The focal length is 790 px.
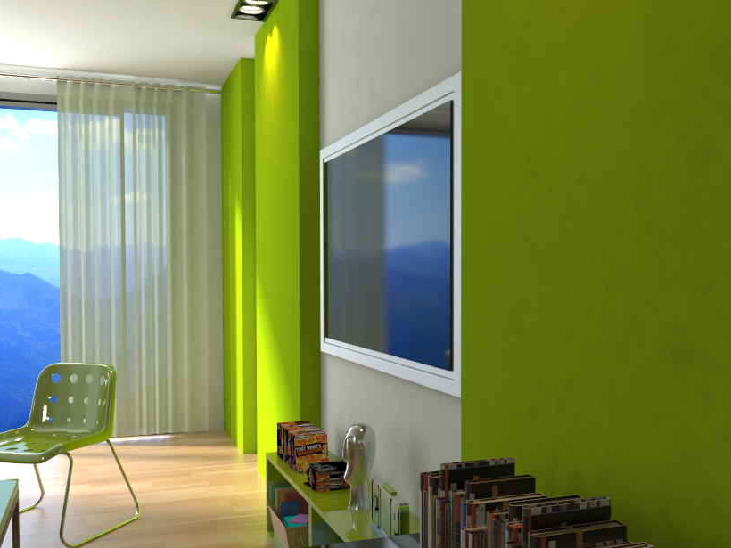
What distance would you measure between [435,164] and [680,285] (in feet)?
4.04

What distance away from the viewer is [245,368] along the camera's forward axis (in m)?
5.31

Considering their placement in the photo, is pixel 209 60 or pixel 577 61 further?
pixel 209 60

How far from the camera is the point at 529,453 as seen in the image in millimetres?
1743

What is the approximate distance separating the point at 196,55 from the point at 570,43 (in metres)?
4.10

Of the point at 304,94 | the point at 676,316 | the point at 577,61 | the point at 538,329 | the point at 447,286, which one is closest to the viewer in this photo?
the point at 676,316

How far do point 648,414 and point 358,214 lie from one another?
1.92 metres

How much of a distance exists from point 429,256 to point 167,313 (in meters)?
3.85

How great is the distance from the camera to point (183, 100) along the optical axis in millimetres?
5933

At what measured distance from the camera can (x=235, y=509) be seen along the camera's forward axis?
404cm

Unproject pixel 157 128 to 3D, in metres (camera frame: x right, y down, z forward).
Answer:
(-1.51, -1.05, 5.86)

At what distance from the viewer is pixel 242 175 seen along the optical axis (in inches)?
209

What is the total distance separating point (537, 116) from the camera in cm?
171

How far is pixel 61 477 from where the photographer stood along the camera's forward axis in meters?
4.74

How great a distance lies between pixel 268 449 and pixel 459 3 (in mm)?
2934

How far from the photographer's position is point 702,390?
123 centimetres

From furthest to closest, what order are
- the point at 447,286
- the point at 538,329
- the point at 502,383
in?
the point at 447,286
the point at 502,383
the point at 538,329

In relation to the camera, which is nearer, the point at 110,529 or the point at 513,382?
the point at 513,382

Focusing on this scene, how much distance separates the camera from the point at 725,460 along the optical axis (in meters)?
1.18

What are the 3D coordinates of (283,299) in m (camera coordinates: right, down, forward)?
(-0.42, 0.13, 4.11)

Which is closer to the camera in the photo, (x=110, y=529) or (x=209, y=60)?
(x=110, y=529)

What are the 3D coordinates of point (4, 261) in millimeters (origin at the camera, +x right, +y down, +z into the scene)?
(-5063, -170, 11376)

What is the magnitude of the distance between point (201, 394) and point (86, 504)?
1848 millimetres
